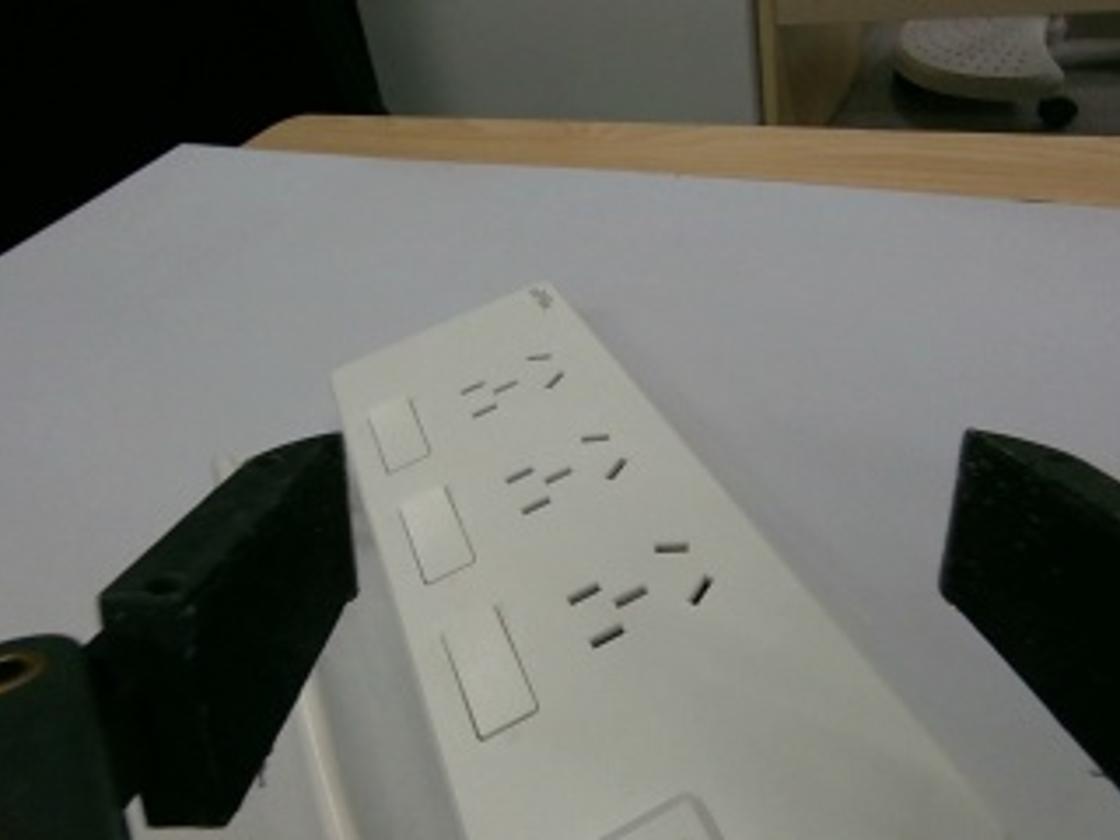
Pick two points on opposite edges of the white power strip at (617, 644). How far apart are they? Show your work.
Actual size ≈ 8.5 cm
Endpoints: (452, 783), (755, 530)
Size in the image = √((755 - 452)² + (783 - 530)²) = 395 px
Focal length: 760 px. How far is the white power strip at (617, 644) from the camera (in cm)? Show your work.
Depth = focal length × actual size / size in the image = 760 × 8.5 / 395 = 16.4 cm
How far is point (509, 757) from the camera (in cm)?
15.0
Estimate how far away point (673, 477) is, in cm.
19.4
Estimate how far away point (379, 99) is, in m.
1.462
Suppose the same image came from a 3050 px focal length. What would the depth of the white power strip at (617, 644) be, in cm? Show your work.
Depth = focal length × actual size / size in the image = 3050 × 8.5 / 395 = 65.6 cm
